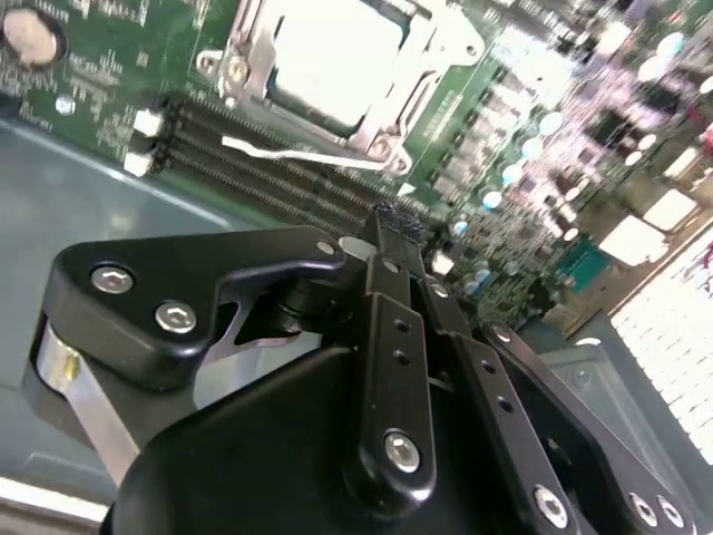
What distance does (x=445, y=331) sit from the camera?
4.08 inches

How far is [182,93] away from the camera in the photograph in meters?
0.19

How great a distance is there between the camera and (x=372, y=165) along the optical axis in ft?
0.67

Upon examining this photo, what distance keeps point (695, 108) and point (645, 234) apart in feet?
0.19

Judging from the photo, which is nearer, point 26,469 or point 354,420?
point 354,420

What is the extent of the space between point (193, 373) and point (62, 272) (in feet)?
0.08

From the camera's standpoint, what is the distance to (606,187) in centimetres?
20.9

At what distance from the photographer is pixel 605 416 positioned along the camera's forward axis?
0.563 feet

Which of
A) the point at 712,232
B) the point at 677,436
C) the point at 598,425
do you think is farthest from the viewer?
the point at 712,232

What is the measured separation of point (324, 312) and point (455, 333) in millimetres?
32

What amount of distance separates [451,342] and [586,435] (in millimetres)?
33

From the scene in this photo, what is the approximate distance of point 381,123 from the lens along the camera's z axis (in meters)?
0.19

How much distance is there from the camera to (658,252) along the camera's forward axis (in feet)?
0.63

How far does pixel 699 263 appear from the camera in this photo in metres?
0.18

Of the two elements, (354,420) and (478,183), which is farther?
(478,183)

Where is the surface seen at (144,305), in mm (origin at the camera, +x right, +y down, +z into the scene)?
(-34, 6, 70)

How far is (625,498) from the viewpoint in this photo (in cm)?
7.7

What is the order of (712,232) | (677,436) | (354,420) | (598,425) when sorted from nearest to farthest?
(354,420)
(598,425)
(677,436)
(712,232)

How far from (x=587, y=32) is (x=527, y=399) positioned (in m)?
0.14

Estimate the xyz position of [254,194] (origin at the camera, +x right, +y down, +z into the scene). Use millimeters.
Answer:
(-49, -34, 215)

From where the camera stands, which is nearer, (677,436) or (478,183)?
(677,436)

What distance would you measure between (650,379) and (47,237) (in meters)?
0.24

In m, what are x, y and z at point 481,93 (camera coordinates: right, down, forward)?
(0.054, -0.073, 0.187)
